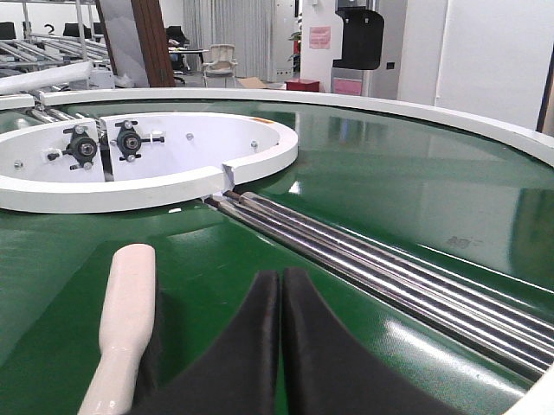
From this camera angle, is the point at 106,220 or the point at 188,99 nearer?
the point at 106,220

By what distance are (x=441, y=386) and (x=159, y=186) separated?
1.462ft

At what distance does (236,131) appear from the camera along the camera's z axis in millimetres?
1099

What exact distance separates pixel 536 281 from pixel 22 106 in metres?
1.49

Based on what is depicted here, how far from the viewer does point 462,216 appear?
614 millimetres

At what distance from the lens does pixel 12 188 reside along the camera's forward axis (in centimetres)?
60.2

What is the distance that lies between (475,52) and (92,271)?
3.42 meters

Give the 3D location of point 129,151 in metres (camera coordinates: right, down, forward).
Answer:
(-0.383, -0.107, 1.103)

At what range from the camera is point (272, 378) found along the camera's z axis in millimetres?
85

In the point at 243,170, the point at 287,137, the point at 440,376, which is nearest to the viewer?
the point at 440,376

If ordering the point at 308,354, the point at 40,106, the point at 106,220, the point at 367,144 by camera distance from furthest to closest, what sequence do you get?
the point at 40,106, the point at 367,144, the point at 106,220, the point at 308,354

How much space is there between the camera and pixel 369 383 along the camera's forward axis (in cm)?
6.5

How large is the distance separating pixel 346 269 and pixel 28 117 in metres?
1.20

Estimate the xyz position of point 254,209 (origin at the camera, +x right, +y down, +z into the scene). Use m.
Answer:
(-0.035, 0.025, 0.634)

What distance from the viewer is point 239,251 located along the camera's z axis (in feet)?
1.68

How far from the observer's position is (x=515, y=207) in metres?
0.64

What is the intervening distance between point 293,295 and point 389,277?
1.255 ft

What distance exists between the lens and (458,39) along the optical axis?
129.34 inches

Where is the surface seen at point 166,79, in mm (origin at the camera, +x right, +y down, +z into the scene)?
(-539, -553, 2068)

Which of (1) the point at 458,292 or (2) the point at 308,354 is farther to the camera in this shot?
(1) the point at 458,292

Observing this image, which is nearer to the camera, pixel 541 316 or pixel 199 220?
pixel 541 316

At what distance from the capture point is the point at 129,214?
1.984 ft
